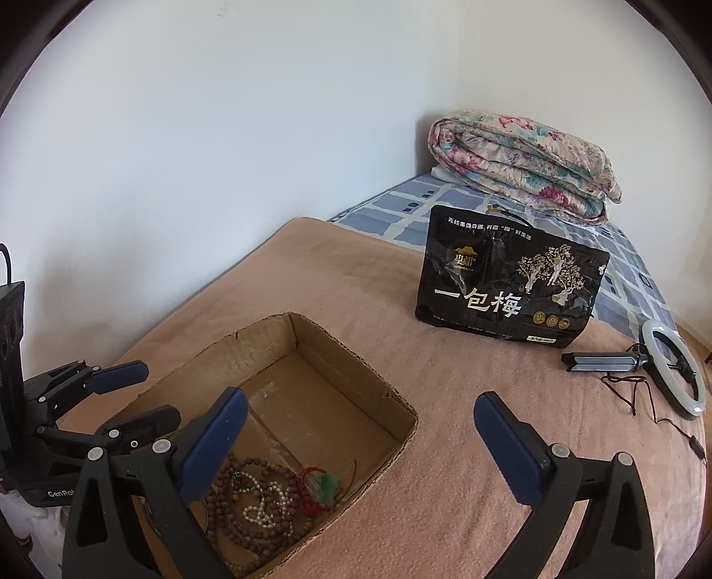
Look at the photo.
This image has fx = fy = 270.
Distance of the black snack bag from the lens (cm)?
28.8 centimeters
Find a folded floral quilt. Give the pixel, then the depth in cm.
column 521, row 161, 72.0 centimeters
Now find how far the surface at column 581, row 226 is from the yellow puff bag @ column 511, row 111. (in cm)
The camera can't see the yellow puff bag from here.
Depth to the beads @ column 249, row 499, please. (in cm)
17.7 centimeters
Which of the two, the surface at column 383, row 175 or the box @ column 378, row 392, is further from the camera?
the surface at column 383, row 175
